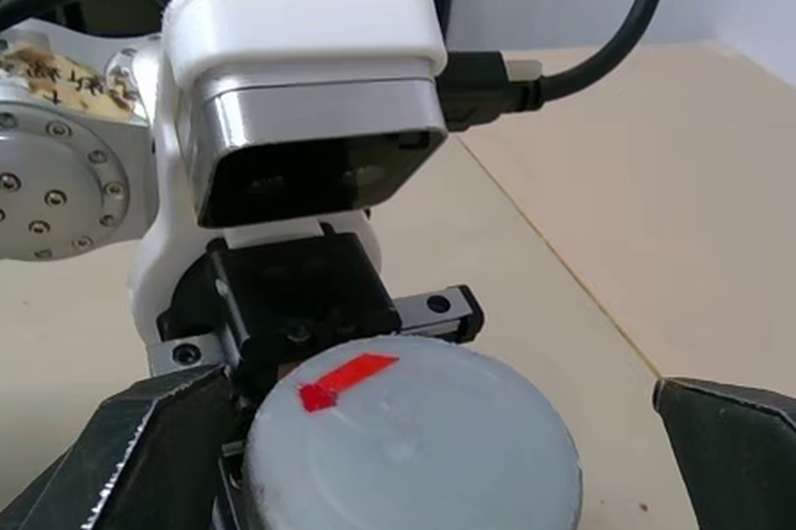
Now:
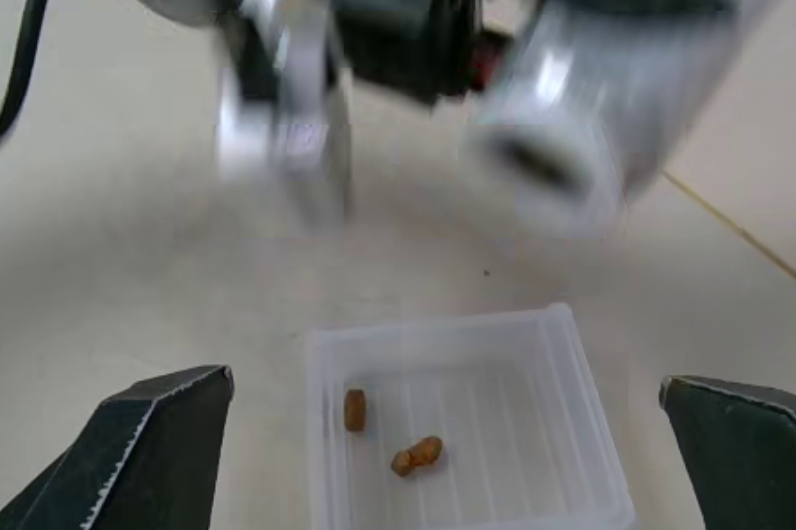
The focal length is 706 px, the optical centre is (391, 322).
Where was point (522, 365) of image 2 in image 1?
out of view
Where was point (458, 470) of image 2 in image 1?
out of view
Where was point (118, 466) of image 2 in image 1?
on the gripper
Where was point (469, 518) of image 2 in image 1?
out of view
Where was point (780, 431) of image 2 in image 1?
on the gripper
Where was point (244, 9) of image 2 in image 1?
moved
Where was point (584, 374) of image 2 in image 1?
out of view
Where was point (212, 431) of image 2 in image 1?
on the gripper
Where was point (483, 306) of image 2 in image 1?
out of view
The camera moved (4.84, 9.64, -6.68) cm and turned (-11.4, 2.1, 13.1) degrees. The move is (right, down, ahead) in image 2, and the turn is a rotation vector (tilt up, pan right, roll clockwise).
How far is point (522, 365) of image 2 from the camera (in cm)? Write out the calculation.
Same point in image 1: out of view, so can't triangulate
Depth by eye ≈ 30.8 cm
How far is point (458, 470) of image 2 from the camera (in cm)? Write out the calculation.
Same point in image 1: out of view, so can't triangulate
Depth by eye ≈ 28.0 cm
